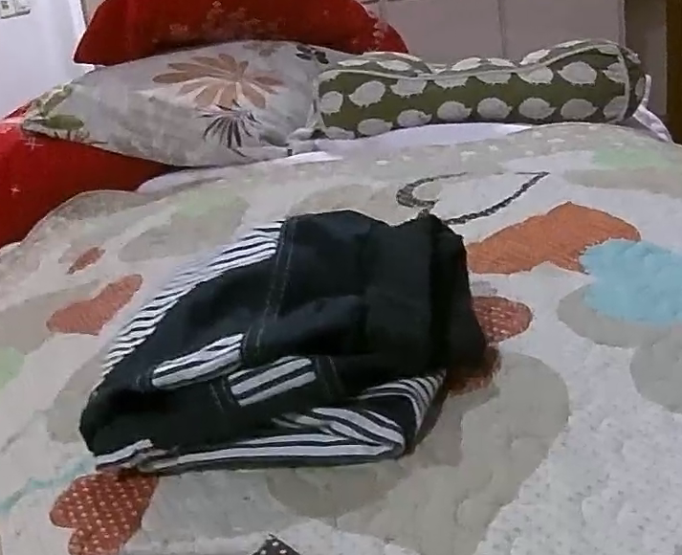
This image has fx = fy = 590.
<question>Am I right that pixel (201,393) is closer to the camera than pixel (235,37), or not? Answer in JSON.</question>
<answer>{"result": true}</answer>
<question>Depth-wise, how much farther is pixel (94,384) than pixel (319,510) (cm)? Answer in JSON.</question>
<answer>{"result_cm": 13.4}</answer>
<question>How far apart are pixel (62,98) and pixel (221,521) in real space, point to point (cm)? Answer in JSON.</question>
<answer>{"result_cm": 77.4}</answer>
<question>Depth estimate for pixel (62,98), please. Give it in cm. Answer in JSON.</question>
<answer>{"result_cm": 78.1}</answer>
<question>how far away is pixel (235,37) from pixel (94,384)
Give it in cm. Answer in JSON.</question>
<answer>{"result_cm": 75.0}</answer>
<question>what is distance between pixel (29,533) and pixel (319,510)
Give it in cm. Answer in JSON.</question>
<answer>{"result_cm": 14.8}</answer>
